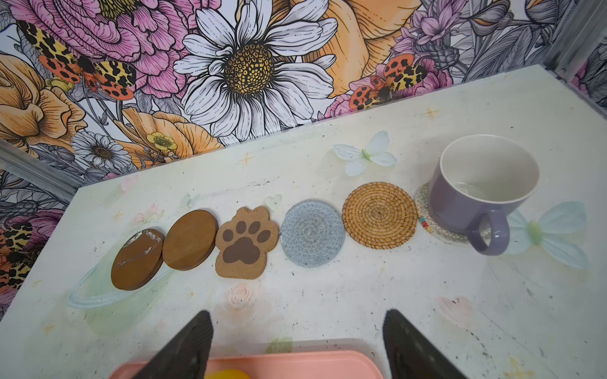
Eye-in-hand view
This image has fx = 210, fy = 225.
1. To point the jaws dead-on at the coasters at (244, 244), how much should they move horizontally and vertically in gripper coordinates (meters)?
Shift 0.086 m left and 0.136 m down.
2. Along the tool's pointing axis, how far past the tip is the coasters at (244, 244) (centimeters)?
About 22.9 cm along the axis.
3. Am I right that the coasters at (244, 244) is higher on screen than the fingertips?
Yes.
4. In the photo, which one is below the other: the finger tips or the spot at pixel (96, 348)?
The spot at pixel (96, 348) appears below the finger tips in the photo.
